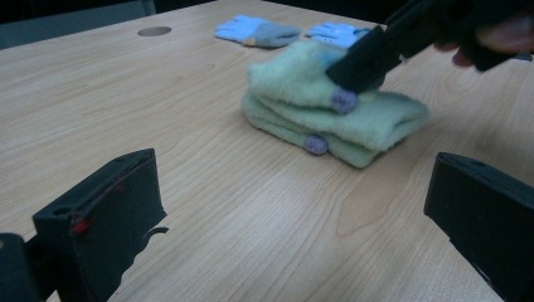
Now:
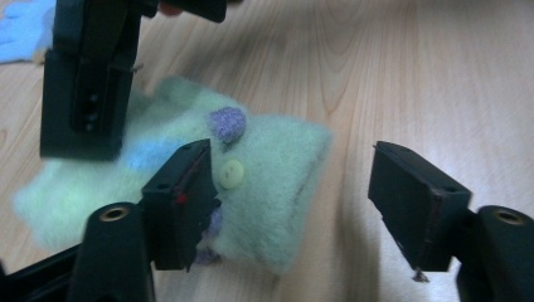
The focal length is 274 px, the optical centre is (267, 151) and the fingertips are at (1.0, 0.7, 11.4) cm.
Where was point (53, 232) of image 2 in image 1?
[263, 81]
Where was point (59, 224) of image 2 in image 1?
[269, 79]
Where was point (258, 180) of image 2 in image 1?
[366, 116]
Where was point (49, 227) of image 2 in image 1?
[263, 79]
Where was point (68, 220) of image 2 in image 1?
[273, 78]
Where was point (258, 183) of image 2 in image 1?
[366, 116]
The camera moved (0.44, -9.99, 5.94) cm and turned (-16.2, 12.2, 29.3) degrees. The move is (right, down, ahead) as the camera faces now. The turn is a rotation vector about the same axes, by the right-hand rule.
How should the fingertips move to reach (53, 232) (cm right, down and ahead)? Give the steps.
In image 1: (263, 81)
Lens distortion: small
With the camera's turn undone = (263, 81) rotated by (16.2, -12.2, -29.3) degrees = (140, 17)
Disparity in y = 17 - 232 = -215 px
Pixels from centre = 17 - 151 = -134 px
Depth = (focal length · move down - pixels from centre · move ahead) / disparity = (274 · (-9.99) - (-134) · 5.94) / (-215) = (-2737.26 - (-795.96)) / (-215) = -1941.3 / (-215) = 9.0 cm
Right of the camera = (x - centre x) · depth / focal length = (53 - 267) · 9.0 / 274 = -7.0 cm
Down from the camera = (y - centre y) · depth / focal length = (232 - 151) · 9.0 / 274 = 2.7 cm
From the fingertips = (right, down, depth) - fingertips = (-7.0, 2.7, 9.0) - (1.0, 0.7, 11.4) = (-8.0, 2.0, -2.4) cm
Between the fingers? no
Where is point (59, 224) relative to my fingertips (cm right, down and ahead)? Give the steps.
In image 1: (269, 79)
Lens distortion: small
With the camera's turn undone = (269, 79) rotated by (16.2, -12.2, -29.3) degrees = (145, 12)
Disparity in y = 12 - 224 = -212 px
Pixels from centre = 12 - 151 = -139 px
Depth = (focal length · move down - pixels from centre · move ahead) / disparity = (274 · (-9.99) - (-139) · 5.94) / (-212) = (-2737.26 - (-825.66)) / (-212) = -1911.6 / (-212) = 9.0 cm
Right of the camera = (x - centre x) · depth / focal length = (59 - 267) · 9.0 / 274 = -6.8 cm
Down from the camera = (y - centre y) · depth / focal length = (224 - 151) · 9.0 / 274 = 2.4 cm
From the fingertips = (right, down, depth) - fingertips = (-6.8, 2.4, 9.0) - (1.0, 0.7, 11.4) = (-7.8, 1.7, -2.4) cm
Between the fingers? no
